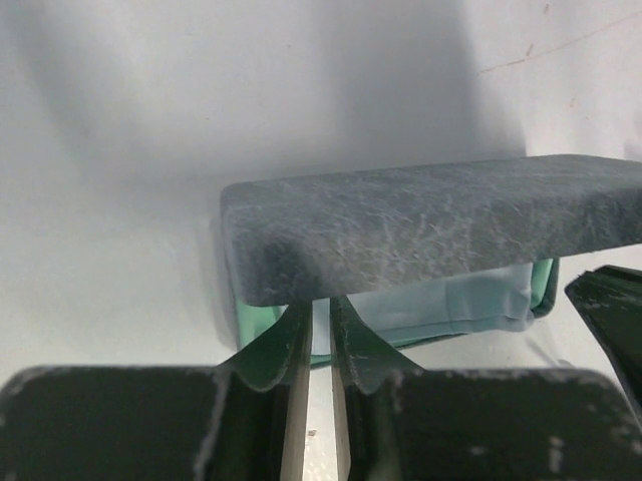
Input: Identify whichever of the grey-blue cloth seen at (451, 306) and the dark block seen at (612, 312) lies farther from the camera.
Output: the grey-blue cloth
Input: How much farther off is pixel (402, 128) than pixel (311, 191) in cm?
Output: around 5.8 cm
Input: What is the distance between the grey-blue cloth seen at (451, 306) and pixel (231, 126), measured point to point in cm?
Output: around 13.3 cm
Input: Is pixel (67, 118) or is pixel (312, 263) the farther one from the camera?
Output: pixel (67, 118)
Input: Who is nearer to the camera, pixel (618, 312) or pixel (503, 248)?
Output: pixel (503, 248)
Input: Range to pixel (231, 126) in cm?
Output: around 15.2 cm
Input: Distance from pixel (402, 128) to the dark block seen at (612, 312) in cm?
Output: around 10.6 cm
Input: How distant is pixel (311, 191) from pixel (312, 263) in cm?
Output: around 3.6 cm
